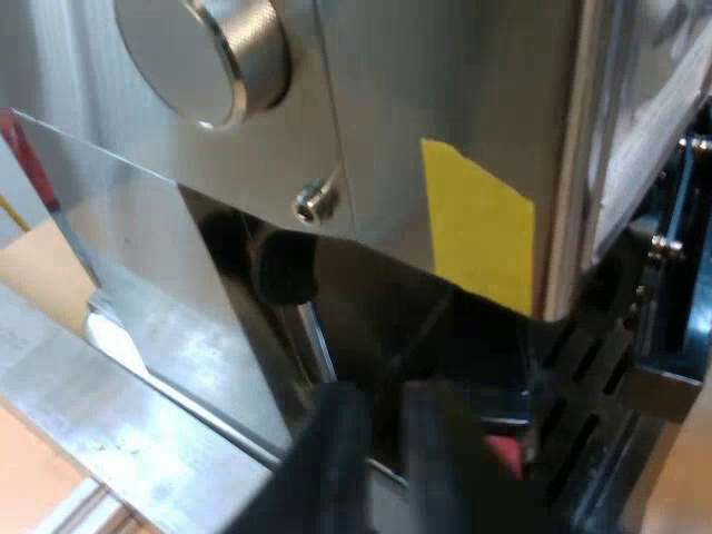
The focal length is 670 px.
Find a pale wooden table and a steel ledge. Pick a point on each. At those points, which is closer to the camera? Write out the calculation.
Pale wooden table: at (33, 491), depth ≈ 38.5 cm
Steel ledge: at (110, 444), depth ≈ 34.7 cm
Comparison: 34.7 < 38.5
Closer: steel ledge
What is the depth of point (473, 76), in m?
0.121
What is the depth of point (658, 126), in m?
0.155
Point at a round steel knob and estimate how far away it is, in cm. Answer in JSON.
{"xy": [207, 50], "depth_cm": 14.2}
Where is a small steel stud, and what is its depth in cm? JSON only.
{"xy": [315, 199], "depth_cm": 17.4}
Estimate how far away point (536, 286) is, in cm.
14.6
